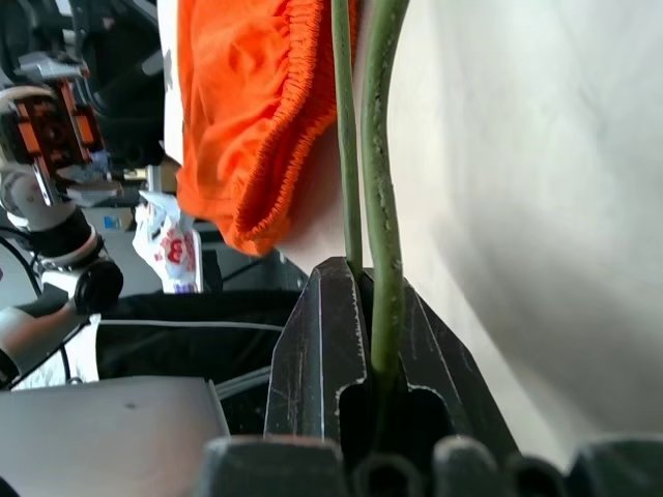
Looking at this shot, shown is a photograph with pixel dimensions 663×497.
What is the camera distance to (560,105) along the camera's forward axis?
97 mm

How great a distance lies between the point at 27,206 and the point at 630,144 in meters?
0.414

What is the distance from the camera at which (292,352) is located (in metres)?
0.064

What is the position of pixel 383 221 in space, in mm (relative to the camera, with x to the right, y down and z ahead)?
(8, -4, 62)

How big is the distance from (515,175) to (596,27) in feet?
0.119

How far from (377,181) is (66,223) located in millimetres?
421

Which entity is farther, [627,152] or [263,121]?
[263,121]

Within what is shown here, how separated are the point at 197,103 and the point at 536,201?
25.3 centimetres

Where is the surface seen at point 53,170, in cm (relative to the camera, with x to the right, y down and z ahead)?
(-19.1, -5.3, 28.2)

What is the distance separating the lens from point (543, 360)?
0.341ft

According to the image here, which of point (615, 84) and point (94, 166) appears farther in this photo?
point (94, 166)

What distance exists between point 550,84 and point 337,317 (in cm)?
8.0

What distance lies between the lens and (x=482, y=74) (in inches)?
4.65

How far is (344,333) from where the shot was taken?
6.3cm

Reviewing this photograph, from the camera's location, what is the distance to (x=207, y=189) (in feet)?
0.908

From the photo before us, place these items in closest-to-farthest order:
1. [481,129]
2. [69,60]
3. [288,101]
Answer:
[481,129] → [288,101] → [69,60]

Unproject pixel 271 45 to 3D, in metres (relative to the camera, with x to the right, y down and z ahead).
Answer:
(-0.026, -0.093, 0.189)

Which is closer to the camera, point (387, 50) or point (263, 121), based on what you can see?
point (387, 50)

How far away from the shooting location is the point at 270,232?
0.198 meters

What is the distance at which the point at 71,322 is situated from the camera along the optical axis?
1.372 ft

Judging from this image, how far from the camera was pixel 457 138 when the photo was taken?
12.9 centimetres

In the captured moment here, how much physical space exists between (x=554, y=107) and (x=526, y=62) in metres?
0.015

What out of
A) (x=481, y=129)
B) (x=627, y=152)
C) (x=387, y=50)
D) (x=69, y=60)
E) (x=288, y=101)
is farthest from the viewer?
(x=69, y=60)
